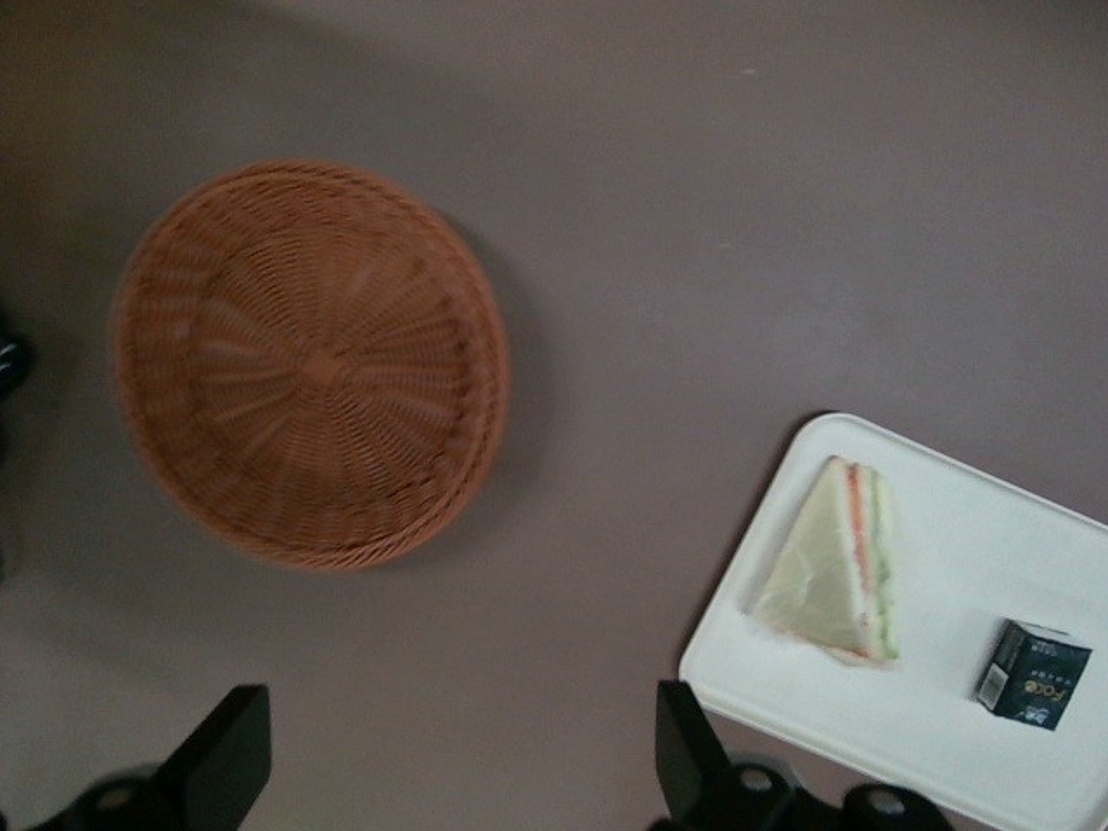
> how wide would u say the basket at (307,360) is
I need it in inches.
Just about 11.4 in.
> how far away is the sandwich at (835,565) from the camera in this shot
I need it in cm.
Roughly 52.8 cm.
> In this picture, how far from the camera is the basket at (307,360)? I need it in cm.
Somewhere near 51.5 cm.
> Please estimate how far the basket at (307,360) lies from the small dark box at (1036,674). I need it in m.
~0.606 m
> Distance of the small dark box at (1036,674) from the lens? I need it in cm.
It's about 50.8 cm away.
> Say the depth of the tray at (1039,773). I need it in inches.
21.7 in from the camera.
